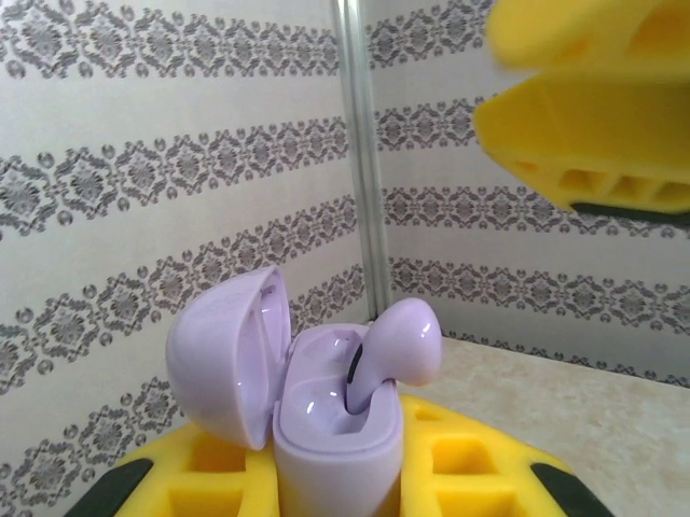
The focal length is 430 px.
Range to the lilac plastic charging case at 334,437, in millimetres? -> About 61 millimetres.
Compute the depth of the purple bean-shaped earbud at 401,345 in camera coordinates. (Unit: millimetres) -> The depth is 77 millimetres.
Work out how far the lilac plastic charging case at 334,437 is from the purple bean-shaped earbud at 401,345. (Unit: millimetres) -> approx 23 millimetres
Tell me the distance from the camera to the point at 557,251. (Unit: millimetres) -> Maybe 622 millimetres.
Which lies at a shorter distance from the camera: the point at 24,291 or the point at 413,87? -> the point at 24,291
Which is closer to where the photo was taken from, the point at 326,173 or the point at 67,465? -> the point at 67,465
